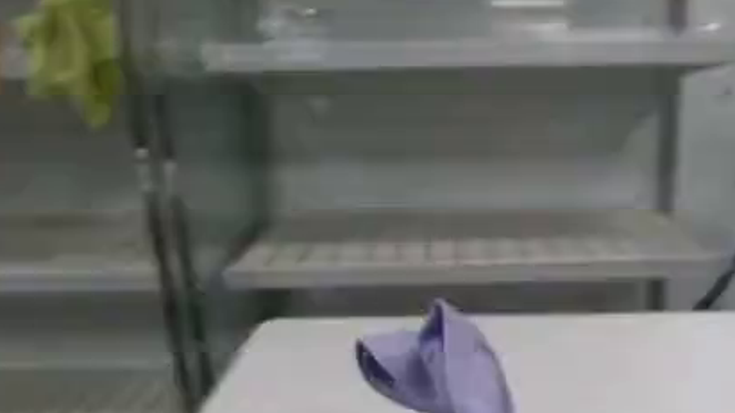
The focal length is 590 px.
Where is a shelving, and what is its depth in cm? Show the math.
Position in the image: (340, 249)
Edges: (247, 251), (706, 241)
Span in pixels = sqrt((706 - 247)**2 + (251 - 241)**2) = 459 px
True span ~ 89.9 cm
Distance = focal length * true span / span in pixels = 590 * 89.9 / 459 = 115.6 cm
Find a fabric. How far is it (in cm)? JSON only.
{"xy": [70, 40], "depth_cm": 88.6}
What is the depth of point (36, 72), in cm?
89.0
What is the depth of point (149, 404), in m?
1.303
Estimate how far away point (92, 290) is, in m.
1.025
